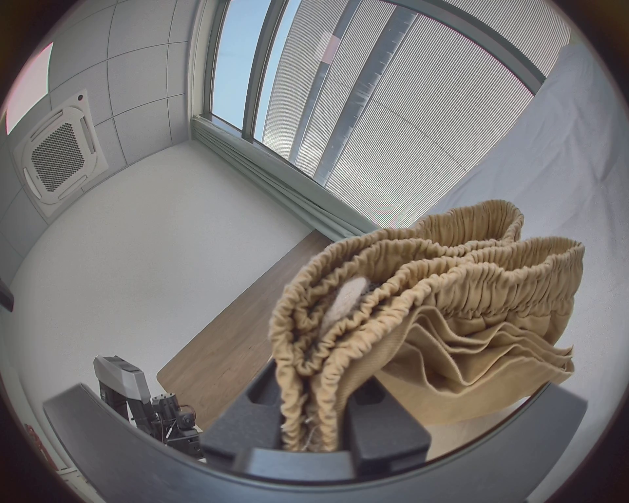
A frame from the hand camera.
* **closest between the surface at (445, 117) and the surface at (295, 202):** the surface at (445, 117)
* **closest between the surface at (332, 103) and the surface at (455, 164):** the surface at (455, 164)
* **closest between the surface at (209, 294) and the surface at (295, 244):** the surface at (209, 294)
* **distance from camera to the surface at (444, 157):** 68.6 cm
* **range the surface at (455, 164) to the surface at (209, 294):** 155.8 cm
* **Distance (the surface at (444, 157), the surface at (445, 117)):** 21.2 cm
